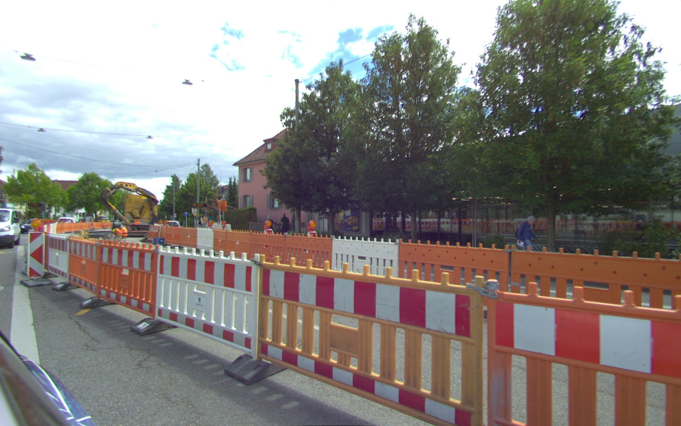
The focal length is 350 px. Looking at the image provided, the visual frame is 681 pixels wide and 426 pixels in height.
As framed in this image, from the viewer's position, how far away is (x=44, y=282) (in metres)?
7.89

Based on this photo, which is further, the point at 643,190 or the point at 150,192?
the point at 150,192

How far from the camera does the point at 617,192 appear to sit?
38.9 ft

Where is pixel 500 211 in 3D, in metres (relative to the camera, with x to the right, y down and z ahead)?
(9.22, -0.01, 19.76)

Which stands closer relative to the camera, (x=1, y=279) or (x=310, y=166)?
(x=1, y=279)

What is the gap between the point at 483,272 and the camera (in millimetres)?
10081

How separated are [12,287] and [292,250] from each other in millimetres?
6097

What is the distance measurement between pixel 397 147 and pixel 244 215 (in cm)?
1845

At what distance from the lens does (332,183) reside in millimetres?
20332

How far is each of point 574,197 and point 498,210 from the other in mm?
7740

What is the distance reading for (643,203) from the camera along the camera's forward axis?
12.0 m

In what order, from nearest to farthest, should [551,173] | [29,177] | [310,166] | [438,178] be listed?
[551,173] → [438,178] → [310,166] → [29,177]

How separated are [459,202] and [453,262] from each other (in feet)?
40.0

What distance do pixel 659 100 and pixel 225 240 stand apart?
14107 millimetres

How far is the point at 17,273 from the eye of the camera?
9.12m

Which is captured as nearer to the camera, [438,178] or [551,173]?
[551,173]

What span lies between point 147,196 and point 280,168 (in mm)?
16701

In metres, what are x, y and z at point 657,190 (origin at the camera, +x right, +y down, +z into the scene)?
(11.08, -0.71, 12.18)

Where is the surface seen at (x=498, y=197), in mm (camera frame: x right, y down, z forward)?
(6129, -515, 13266)

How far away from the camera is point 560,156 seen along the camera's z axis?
1222 cm

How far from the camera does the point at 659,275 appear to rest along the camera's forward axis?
4.18 m

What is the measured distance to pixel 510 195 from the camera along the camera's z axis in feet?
39.8

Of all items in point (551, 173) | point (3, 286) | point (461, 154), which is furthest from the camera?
point (461, 154)
